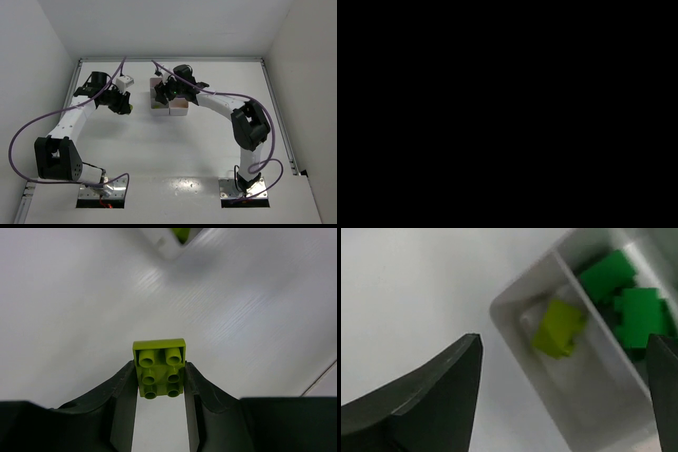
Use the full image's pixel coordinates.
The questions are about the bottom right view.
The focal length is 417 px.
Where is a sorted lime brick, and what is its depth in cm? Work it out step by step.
Position in the image: (562, 326)
Edges: (547, 354), (571, 305)
Size in the image = √((571 − 547)² + (354 − 305)²) = 55 px
Real size ≈ 3.4 cm
Distance = focal length × real size / size in the image = 417 × 3.4 / 55 = 25.8 cm
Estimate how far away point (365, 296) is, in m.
0.295
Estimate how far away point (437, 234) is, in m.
0.297
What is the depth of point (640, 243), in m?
0.274
